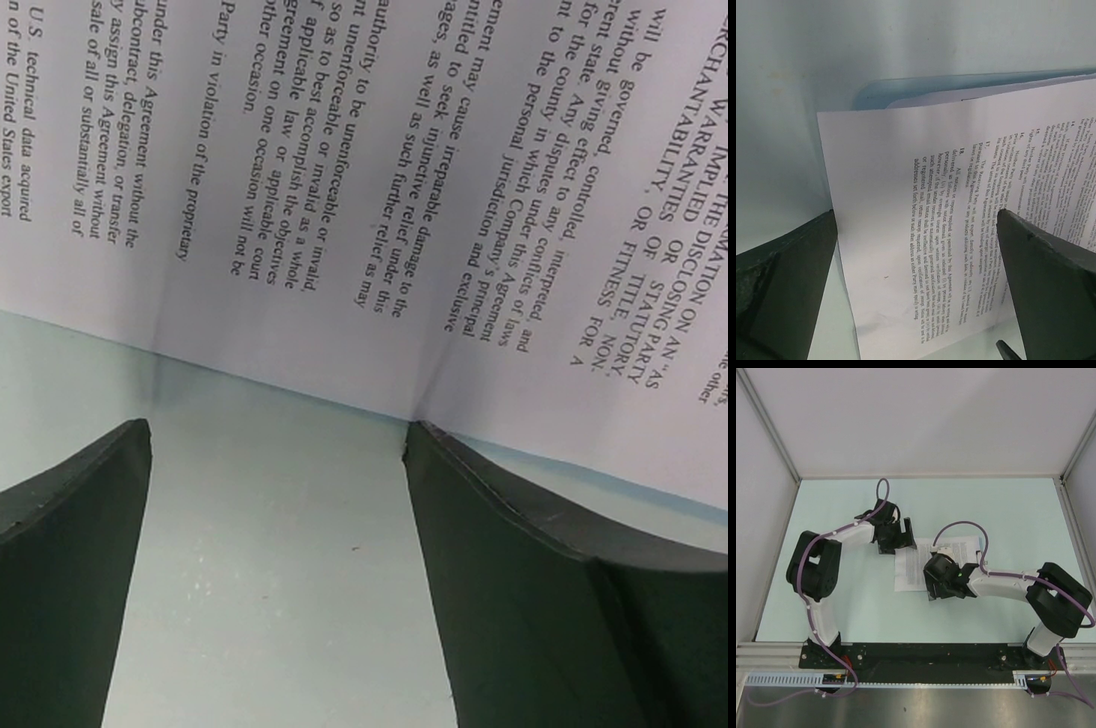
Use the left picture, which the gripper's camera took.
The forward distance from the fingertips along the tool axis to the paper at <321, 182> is 1.1 in.
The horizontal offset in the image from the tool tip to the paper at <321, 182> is 0.4 in to the right.
